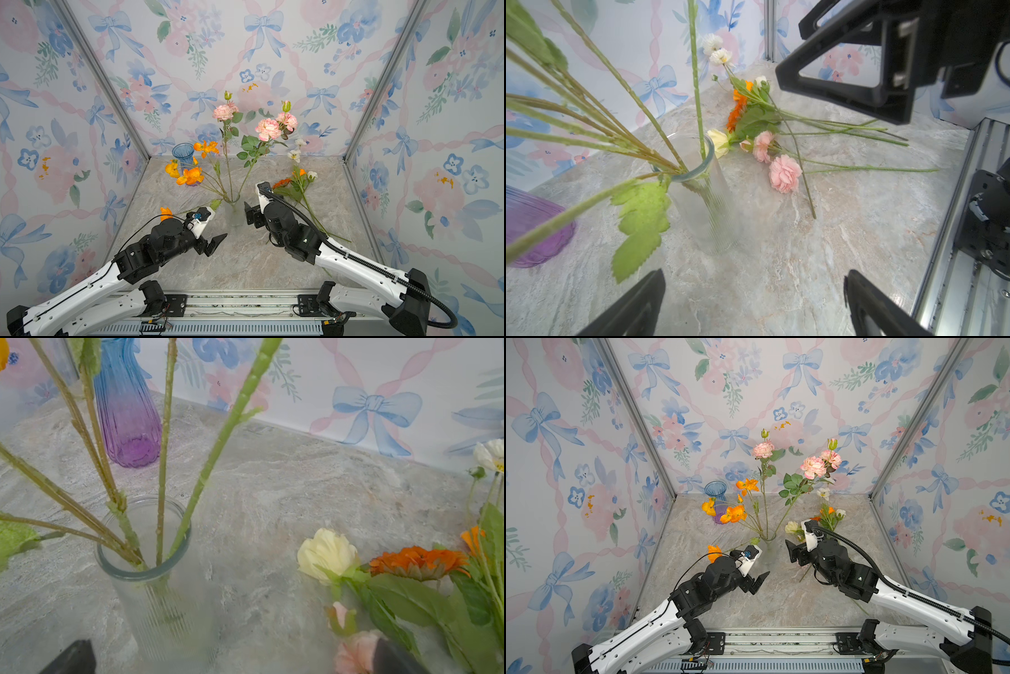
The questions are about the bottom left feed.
Measured only along the gripper's pointing direction, how far away from the fingertips is the pale pink bloom at (356,657)?
Answer: 13.2 cm
Looking at the gripper, is the pale pink bloom at (356,657) off to its left or its right?
Answer: right
